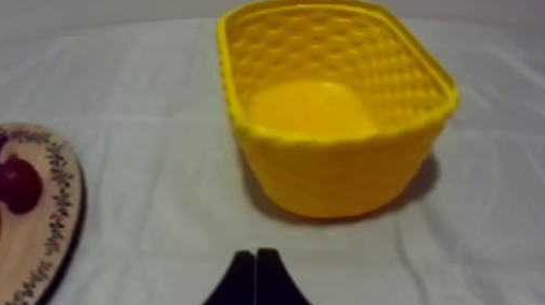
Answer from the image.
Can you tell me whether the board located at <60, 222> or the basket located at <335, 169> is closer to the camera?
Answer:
basket
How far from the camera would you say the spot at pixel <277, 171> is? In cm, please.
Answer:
30.1
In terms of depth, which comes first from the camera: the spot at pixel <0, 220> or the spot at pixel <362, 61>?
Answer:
spot at pixel <0, 220>
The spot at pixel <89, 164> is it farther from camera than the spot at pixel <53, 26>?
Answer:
No
